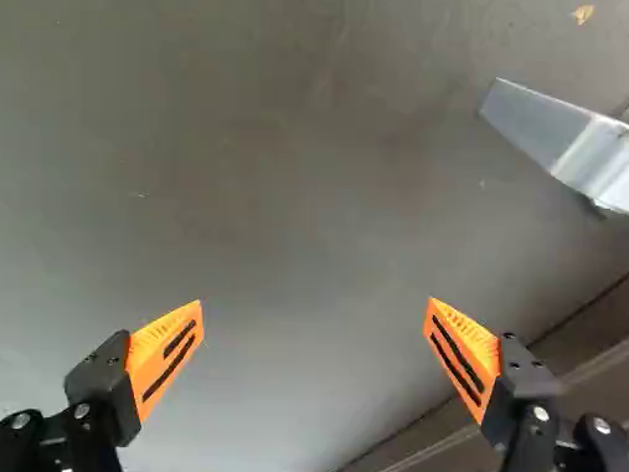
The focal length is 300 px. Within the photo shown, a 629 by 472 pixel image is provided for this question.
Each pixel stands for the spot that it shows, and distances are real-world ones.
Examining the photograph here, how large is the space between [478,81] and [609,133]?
0.202 ft

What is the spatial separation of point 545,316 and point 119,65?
1.068 ft

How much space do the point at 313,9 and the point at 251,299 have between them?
0.189 meters

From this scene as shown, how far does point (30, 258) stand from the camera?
210 millimetres

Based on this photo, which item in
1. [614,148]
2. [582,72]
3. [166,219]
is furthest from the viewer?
[166,219]

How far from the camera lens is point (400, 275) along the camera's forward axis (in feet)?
0.697

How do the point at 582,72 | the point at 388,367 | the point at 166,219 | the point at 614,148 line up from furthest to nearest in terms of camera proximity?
the point at 388,367 > the point at 166,219 > the point at 582,72 > the point at 614,148

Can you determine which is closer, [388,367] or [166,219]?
[166,219]

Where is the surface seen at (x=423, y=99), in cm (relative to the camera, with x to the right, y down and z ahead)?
(5.1, -6.4, 14.0)

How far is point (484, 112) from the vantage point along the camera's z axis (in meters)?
0.135

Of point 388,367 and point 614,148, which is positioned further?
point 388,367

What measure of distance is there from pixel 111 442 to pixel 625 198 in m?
0.184

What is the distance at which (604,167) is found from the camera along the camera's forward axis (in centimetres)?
9.2

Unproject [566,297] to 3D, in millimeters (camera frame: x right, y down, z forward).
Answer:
(190, 46, 223)

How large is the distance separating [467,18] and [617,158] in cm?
7.7

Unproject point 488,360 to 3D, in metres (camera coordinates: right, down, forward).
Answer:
(0.074, 0.053, 0.126)

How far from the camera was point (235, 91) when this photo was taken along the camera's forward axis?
0.139 meters

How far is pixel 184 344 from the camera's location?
15.7 cm

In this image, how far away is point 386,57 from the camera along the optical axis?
13.0cm

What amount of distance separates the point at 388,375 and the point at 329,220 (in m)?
0.204

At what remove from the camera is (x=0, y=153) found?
0.526 feet

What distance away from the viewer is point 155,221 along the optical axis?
0.188 metres

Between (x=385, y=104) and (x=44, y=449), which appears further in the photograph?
(x=385, y=104)
